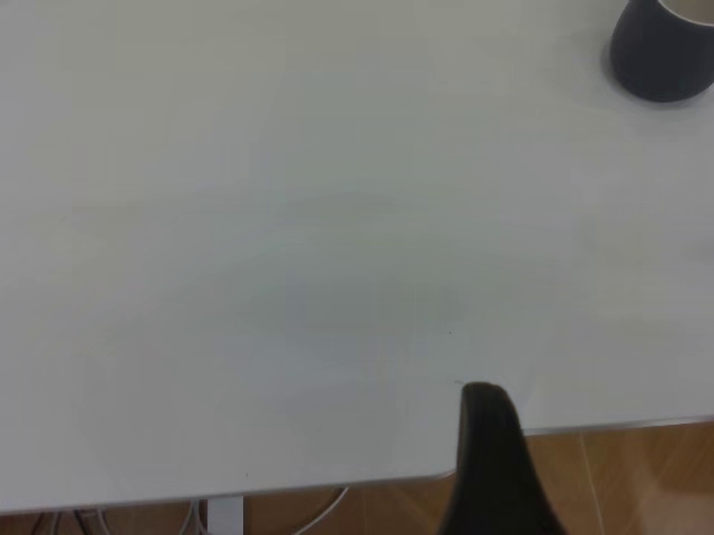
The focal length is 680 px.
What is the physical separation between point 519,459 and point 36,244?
0.442 metres

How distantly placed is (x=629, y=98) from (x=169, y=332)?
14.85 inches

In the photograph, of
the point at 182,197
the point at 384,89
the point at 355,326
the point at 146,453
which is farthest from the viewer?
the point at 384,89

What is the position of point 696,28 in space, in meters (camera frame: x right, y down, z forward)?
(0.205, -0.153, 0.425)

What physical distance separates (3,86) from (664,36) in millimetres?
471

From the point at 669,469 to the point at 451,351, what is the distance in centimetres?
117.3

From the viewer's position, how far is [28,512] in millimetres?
399

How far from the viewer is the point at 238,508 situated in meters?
1.341

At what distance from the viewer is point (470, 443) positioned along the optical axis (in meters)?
0.103

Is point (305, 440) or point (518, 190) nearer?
point (305, 440)

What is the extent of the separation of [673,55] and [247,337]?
335mm

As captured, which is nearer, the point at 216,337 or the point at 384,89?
the point at 216,337

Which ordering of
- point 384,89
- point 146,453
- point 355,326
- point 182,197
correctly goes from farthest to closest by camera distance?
point 384,89
point 182,197
point 355,326
point 146,453

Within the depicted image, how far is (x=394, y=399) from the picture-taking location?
0.422 m

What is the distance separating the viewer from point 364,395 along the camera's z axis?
1.389 ft

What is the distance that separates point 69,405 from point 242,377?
0.104 m

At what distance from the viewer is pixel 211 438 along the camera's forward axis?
0.411m

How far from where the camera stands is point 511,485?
0.092 m

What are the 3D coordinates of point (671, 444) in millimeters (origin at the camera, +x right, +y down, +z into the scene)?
(632, 348, 1424)

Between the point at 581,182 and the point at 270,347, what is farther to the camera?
the point at 581,182

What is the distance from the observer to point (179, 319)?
443 millimetres

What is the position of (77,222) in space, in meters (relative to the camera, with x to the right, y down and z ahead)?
(-0.197, -0.037, 0.472)

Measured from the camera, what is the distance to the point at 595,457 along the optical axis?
1413 mm
